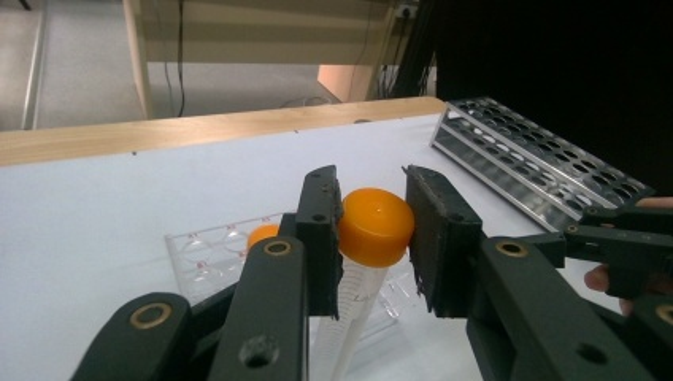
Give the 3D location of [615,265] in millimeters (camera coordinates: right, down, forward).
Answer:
(159, 43, 195)

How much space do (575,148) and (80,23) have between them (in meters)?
3.157

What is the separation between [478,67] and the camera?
1325 mm

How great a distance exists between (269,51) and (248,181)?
1357 mm

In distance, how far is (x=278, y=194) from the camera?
367 millimetres

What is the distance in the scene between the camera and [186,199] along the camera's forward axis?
1.094 feet

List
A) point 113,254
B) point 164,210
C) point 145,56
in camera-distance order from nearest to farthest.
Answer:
point 113,254
point 164,210
point 145,56

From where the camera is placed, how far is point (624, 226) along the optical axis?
7.96 inches

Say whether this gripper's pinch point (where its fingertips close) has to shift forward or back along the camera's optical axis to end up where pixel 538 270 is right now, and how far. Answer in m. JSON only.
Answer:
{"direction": "back", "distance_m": 0.046}

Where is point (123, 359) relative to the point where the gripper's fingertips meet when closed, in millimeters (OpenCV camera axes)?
(-40, 22, -64)

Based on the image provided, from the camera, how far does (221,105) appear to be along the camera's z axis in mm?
1925

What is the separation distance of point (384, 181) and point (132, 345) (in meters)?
0.389

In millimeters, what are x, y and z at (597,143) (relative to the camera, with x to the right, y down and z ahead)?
(747, -135, 977)

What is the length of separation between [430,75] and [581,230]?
1531mm

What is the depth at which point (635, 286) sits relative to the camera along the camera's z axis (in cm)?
20.3

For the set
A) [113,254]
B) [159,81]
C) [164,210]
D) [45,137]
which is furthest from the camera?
[159,81]

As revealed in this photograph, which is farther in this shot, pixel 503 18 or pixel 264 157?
pixel 503 18

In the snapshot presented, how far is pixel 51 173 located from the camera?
1.060ft

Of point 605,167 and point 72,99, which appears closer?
point 605,167

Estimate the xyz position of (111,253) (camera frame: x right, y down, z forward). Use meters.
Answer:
(-0.178, 0.049, 0.271)

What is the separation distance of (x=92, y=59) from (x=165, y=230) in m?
2.318

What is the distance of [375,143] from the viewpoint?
1.621ft

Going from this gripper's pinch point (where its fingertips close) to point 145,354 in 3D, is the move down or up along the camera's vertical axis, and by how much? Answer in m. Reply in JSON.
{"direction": "down", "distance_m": 0.021}

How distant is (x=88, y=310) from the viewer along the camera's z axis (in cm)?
23.4

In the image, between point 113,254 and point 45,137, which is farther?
point 45,137

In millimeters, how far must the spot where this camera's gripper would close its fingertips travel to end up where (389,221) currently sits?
15

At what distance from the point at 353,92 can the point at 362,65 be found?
0.313 m
